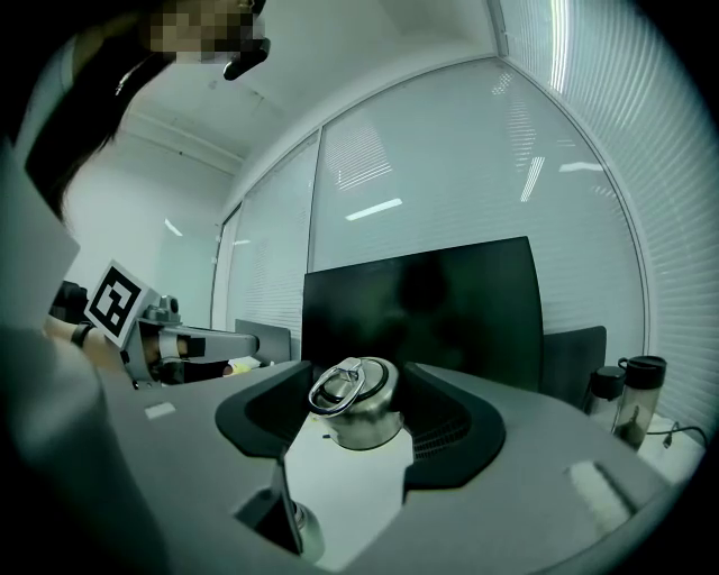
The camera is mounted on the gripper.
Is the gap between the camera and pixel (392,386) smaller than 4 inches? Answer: Yes.
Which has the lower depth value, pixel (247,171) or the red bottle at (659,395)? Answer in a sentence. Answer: No red bottle in view, so I can't say.
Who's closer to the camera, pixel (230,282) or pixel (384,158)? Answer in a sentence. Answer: Pixel (384,158) is closest.
